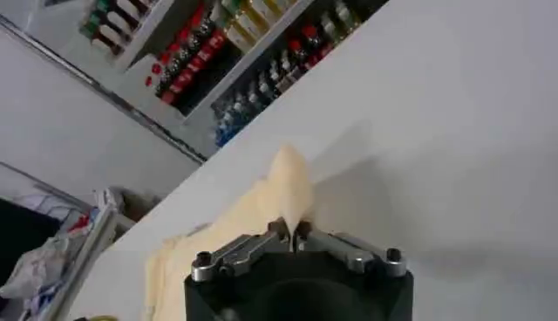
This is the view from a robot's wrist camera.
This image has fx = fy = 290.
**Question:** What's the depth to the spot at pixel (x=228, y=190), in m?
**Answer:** Roughly 0.415 m

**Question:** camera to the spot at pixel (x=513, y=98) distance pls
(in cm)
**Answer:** Roughly 18.2 cm

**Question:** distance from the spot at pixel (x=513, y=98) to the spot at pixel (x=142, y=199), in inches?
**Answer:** Roughly 115.7 in

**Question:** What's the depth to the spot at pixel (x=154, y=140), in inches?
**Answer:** Roughly 88.9 in

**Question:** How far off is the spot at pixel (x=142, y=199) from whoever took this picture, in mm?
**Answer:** Roughly 2704 mm

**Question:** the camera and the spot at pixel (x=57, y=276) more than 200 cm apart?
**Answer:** No

